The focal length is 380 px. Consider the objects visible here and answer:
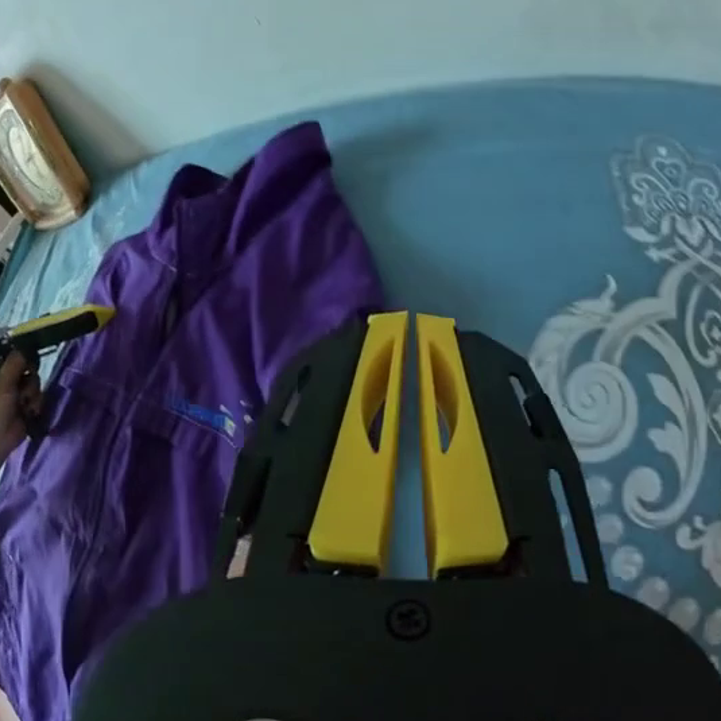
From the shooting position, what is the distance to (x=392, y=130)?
1.192ft

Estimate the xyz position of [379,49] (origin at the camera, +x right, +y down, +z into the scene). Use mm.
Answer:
(11, -371, 357)

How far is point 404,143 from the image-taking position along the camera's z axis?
348 millimetres

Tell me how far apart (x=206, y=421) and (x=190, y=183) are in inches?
12.45

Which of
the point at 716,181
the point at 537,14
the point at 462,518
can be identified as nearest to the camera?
the point at 462,518

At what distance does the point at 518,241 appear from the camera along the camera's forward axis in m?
0.262

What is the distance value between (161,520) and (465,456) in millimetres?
335

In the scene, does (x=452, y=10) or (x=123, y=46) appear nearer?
(x=452, y=10)

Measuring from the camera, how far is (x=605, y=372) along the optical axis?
206 millimetres

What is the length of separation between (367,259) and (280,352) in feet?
0.334

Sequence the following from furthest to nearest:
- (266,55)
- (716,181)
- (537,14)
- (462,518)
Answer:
(266,55) > (537,14) > (716,181) > (462,518)

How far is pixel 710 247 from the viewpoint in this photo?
7.59 inches

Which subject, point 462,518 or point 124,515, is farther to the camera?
point 124,515

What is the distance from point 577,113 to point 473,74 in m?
0.142

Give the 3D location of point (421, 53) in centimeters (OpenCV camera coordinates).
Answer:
(6.1, -35.9, 34.6)

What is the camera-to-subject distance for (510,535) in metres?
0.061

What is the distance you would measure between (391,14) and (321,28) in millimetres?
92

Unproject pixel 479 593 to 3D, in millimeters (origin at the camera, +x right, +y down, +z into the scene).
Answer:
(17, 35, 49)

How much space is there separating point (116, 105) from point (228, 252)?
0.537 m

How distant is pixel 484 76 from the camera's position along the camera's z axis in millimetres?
343

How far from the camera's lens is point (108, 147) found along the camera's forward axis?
66.9 cm

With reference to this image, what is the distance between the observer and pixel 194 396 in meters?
0.329

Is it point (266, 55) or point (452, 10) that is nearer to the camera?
point (452, 10)
